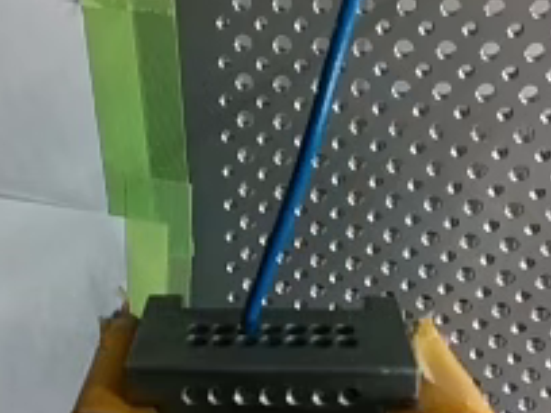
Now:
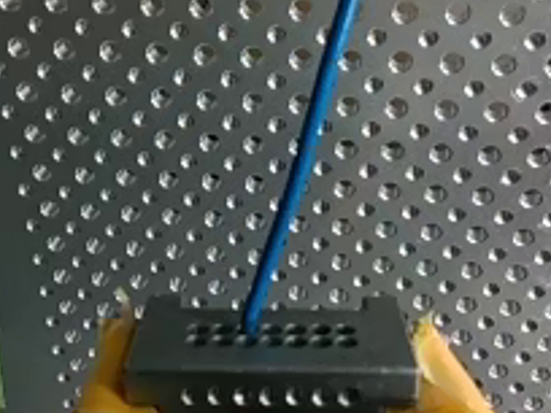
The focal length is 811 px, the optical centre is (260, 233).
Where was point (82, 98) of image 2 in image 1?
[291, 291]
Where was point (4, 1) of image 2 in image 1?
[243, 222]
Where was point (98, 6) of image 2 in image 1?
[313, 229]
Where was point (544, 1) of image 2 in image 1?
out of view
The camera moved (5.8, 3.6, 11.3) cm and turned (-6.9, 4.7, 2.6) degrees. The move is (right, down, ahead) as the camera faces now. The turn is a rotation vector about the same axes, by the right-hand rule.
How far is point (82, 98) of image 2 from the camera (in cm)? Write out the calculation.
Match in image 1: (291, 291)
Lens distortion: small
With the camera's turn undone = (291, 291) rotated by (6.9, -4.7, -2.6) degrees = (225, 193)
Parallax in x = 225 − 82 = 143 px
Pixels from centre = 225 − 260 = -35 px
Depth = (focal length × move right − pixels from centre × move ahead) / parallax = (811 × 5.8 − (-35) × 11.3) / 143 = (4703.8 − (-395.5)) / 143 = 5099.3 / 143 = 35.7 cm
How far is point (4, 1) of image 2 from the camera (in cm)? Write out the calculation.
Match in image 1: (243, 222)
Lens distortion: small
With the camera's turn undone = (243, 222) rotated by (6.9, -4.7, -2.6) degrees = (173, 126)
Parallax in x = 173 − 4 = 169 px
Pixels from centre = 173 − 260 = -87 px
Depth = (focal length × move right − pixels from centre × move ahead) / parallax = (811 × 5.8 − (-87) × 11.3) / 169 = (4703.8 − (-983.1)) / 169 = 5686.9 / 169 = 33.7 cm
